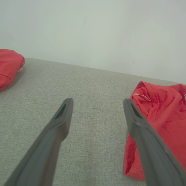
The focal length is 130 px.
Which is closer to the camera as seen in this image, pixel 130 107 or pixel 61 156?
pixel 130 107

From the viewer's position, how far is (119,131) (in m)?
0.22

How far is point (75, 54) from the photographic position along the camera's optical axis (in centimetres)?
61.3

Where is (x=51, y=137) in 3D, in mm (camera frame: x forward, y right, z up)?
(69, -24, -25)

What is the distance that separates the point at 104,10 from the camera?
0.52 m

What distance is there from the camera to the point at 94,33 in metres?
0.57

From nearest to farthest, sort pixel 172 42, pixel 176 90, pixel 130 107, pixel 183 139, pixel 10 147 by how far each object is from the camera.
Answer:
pixel 130 107 < pixel 10 147 < pixel 183 139 < pixel 176 90 < pixel 172 42

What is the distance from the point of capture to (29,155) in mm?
59

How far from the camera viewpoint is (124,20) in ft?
1.78

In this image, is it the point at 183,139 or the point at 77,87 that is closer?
the point at 183,139

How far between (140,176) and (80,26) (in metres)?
0.58

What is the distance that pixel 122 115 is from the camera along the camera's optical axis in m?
0.25

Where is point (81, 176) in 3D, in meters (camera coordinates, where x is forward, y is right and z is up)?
(0.158, -0.015, -0.111)

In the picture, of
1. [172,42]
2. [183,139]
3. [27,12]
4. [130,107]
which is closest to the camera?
[130,107]

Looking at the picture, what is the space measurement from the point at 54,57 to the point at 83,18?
0.728 ft

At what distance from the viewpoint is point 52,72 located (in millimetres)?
360

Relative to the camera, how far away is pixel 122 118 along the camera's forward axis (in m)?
0.24

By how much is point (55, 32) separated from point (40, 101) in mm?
427

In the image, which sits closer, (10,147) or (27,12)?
(10,147)

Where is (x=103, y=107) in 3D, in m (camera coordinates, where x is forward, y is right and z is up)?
(0.263, 0.023, -0.030)

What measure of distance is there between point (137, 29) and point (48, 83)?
1.571 ft

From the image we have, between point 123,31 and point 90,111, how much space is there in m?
0.47

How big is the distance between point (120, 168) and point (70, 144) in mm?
82
